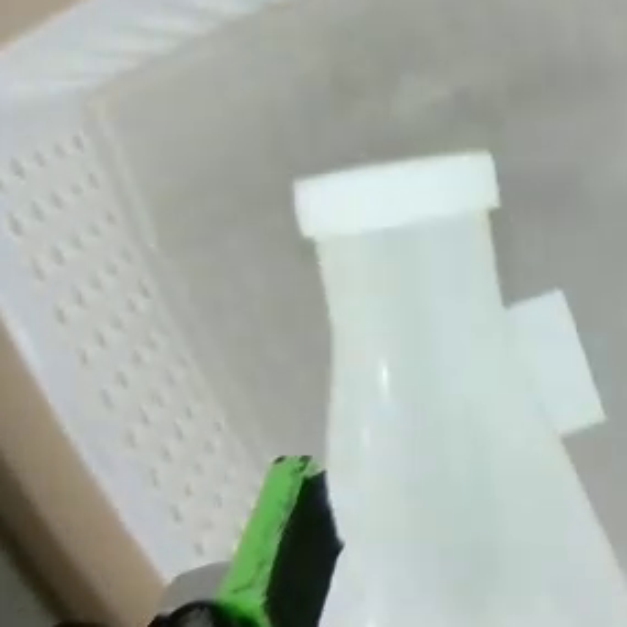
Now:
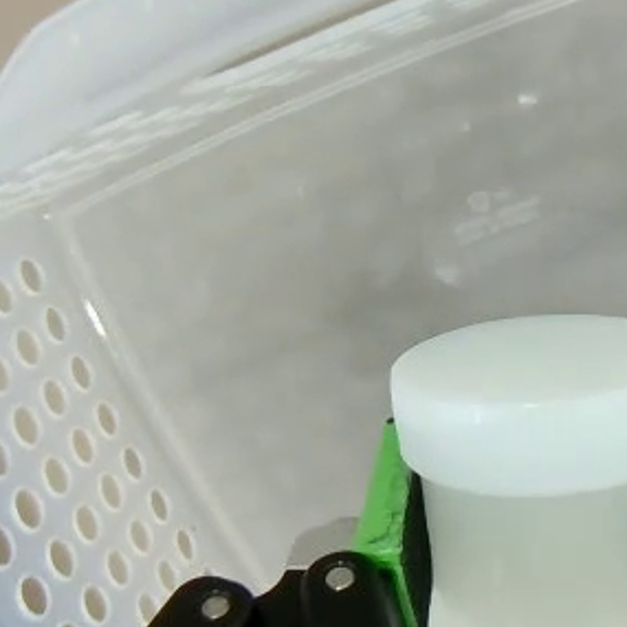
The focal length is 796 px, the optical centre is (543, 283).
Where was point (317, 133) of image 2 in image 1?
[295, 37]
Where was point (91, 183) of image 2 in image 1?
[125, 76]
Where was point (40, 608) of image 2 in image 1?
[84, 376]
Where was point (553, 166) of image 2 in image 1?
[458, 59]
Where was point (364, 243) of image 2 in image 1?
[326, 115]
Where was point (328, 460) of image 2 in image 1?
[294, 287]
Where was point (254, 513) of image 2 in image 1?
[233, 337]
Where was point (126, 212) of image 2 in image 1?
[150, 97]
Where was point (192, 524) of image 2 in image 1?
[185, 346]
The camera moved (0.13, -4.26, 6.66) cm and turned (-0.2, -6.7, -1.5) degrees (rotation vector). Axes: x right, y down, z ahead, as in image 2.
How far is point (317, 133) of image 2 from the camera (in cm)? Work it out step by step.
Match in image 1: (295, 37)
Lens distortion: too large to triangulate
Estimated depth ≈ 15.4 cm
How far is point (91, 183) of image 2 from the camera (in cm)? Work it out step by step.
Match in image 1: (125, 76)
Lens distortion: too large to triangulate
Estimated depth ≈ 15.2 cm
